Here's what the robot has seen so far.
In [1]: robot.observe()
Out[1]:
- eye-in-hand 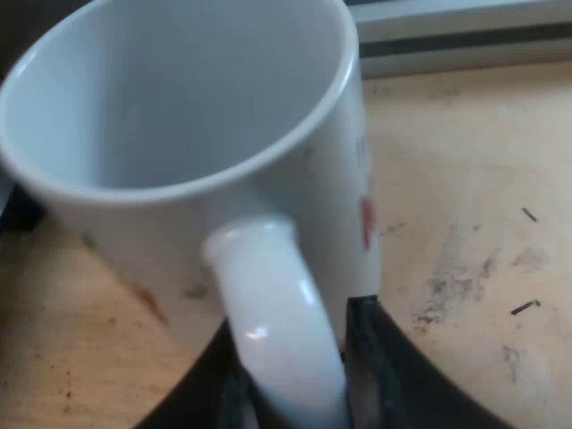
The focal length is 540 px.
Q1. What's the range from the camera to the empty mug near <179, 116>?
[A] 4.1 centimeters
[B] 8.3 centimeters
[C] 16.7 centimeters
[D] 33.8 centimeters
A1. [C]

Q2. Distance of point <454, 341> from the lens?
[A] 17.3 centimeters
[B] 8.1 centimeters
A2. [A]

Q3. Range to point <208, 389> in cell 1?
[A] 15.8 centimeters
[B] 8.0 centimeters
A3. [B]

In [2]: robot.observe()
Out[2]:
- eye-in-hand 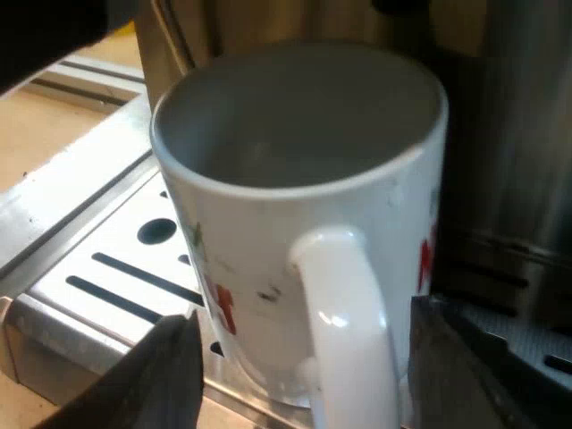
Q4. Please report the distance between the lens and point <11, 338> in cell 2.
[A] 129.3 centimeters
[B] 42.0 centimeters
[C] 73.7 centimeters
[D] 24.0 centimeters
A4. [D]

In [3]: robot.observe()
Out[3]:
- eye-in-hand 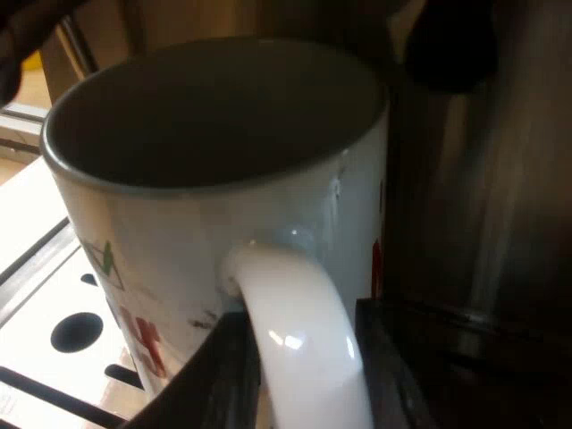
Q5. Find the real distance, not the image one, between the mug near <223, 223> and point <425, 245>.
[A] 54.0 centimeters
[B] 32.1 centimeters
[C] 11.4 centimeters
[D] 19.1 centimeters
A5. [C]

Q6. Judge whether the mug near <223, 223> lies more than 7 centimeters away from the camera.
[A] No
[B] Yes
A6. [B]

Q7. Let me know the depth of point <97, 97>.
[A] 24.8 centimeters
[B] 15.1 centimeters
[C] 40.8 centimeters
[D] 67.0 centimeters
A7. [B]

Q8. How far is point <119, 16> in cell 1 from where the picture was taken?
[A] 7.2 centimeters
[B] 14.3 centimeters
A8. [B]

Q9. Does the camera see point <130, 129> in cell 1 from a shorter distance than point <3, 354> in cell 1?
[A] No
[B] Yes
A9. [B]

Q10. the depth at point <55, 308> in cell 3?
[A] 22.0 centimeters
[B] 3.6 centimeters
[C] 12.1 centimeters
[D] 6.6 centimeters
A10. [A]

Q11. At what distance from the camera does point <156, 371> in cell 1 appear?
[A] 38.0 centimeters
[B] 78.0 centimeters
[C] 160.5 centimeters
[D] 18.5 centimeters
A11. [D]

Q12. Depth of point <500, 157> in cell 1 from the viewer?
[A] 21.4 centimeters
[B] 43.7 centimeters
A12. [A]

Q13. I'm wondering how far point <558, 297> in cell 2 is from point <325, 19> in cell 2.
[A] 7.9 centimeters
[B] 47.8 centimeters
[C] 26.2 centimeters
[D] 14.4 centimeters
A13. [D]

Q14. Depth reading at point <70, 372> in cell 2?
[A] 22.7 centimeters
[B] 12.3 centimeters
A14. [A]

